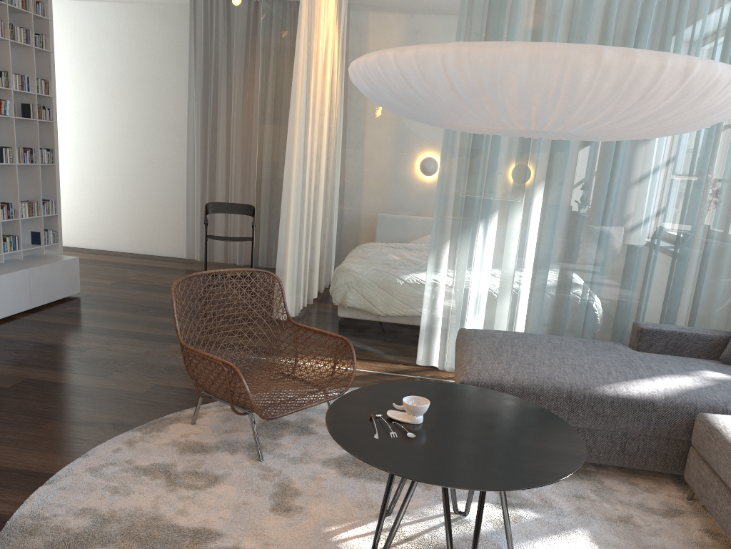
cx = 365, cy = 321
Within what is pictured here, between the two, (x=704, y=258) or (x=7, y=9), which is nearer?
(x=704, y=258)

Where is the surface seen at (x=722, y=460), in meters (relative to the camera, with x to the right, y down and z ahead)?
(1.31, 0.51, 2.31)

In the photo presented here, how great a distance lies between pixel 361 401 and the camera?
7.34ft

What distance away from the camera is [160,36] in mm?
6943

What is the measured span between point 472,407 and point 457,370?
708mm

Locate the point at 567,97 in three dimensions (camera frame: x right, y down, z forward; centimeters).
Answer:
(59, -65, 184)

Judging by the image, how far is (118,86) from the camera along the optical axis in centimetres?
714

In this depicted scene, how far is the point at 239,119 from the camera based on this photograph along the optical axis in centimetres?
673

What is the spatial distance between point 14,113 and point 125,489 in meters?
3.43

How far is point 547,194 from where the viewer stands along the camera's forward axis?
142 inches

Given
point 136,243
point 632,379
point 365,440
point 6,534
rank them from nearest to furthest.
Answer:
point 365,440, point 6,534, point 632,379, point 136,243

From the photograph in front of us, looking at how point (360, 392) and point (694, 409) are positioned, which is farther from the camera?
point (694, 409)

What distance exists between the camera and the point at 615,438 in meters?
2.71

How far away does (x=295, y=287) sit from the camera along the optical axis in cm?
396

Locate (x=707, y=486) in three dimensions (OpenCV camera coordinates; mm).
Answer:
(1311, 630, 2423)

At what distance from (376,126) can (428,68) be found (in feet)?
5.85

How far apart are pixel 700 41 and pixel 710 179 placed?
723 millimetres

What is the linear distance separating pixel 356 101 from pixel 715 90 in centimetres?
217

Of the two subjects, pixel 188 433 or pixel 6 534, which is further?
pixel 188 433

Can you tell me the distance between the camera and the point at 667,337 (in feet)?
11.0

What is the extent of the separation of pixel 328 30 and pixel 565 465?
9.19 ft

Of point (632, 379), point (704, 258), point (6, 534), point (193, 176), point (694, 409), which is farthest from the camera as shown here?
point (193, 176)

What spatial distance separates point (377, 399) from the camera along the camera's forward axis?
2.27 m
